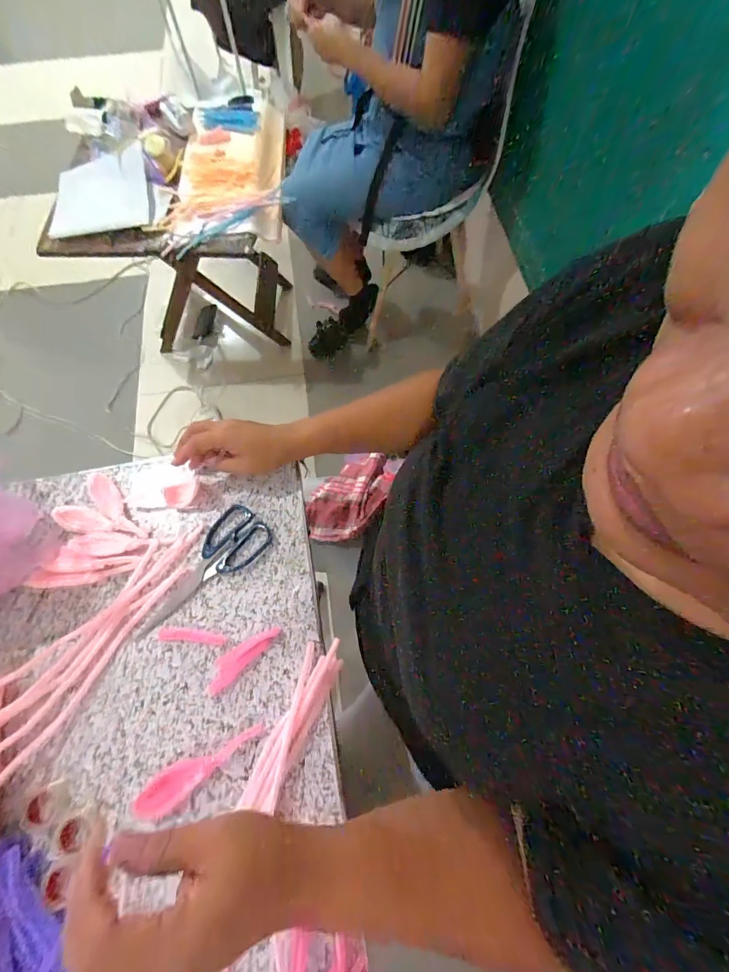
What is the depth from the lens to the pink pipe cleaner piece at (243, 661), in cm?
41.5
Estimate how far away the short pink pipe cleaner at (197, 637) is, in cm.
42.4
